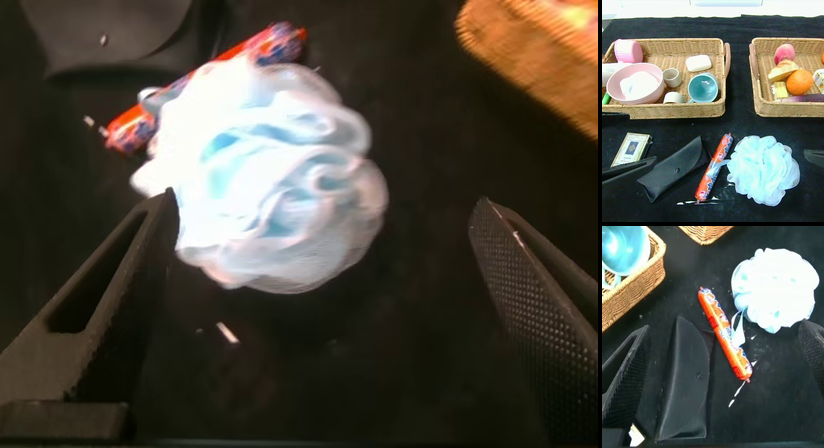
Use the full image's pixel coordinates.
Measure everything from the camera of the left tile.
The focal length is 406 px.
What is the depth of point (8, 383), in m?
0.07
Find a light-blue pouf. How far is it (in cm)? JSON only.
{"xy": [270, 175], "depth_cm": 19.8}
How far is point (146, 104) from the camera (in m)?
0.31
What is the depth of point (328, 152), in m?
0.21
